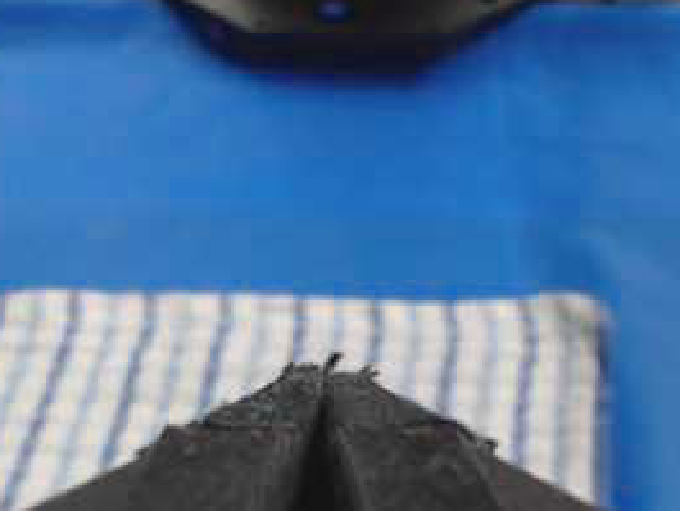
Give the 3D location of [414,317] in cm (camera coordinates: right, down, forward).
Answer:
(2.7, 2.3, 59.7)

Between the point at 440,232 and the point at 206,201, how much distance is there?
94mm

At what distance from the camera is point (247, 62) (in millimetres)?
738

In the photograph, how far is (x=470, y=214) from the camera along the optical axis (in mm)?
651

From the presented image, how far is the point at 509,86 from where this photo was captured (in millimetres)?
728

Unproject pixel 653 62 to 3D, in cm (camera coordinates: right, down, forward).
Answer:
(14.2, -8.7, 74.9)

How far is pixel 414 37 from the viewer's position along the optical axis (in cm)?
72.5

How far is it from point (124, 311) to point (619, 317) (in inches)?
7.10

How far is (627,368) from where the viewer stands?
1.885ft

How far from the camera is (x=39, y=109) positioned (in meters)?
0.707

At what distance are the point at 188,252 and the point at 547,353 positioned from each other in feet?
0.467

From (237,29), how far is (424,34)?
0.272 feet

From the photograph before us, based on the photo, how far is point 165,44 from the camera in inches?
29.50

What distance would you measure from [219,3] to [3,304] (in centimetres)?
20.8

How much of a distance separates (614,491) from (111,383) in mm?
175

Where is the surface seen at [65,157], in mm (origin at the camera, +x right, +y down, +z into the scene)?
(-114, -40, 677)

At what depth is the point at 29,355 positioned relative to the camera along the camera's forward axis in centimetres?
57.2

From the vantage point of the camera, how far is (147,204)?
64.9cm
